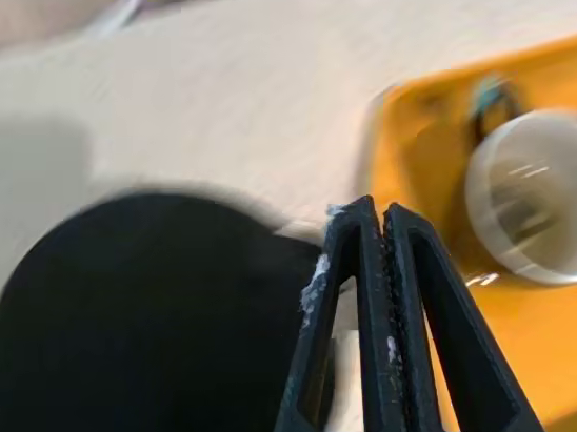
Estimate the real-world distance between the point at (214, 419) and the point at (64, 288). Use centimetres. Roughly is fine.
roughly 7 centimeters

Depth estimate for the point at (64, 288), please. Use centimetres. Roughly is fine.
Around 23 centimeters.

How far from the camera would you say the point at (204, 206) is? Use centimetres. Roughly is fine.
It's roughly 24 centimeters from the lens.

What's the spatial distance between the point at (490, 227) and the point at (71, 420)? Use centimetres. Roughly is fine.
I'd say 23 centimeters.

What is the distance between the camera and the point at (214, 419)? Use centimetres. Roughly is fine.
Its depth is about 22 centimeters.

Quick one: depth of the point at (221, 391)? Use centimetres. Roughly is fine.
Somewhere near 23 centimeters.

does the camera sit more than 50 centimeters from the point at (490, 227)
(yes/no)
no

